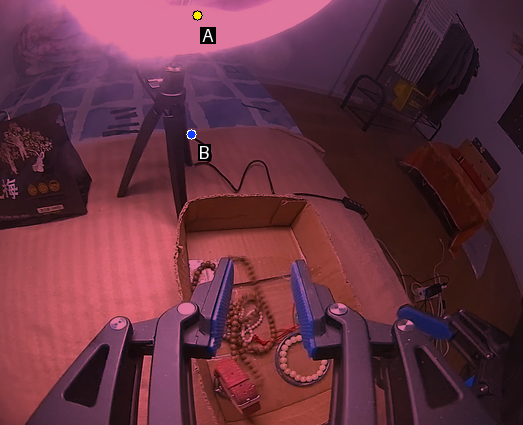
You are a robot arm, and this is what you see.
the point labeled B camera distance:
16.0 inches.
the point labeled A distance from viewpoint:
5.0 inches.
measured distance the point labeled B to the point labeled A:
11.5 inches.
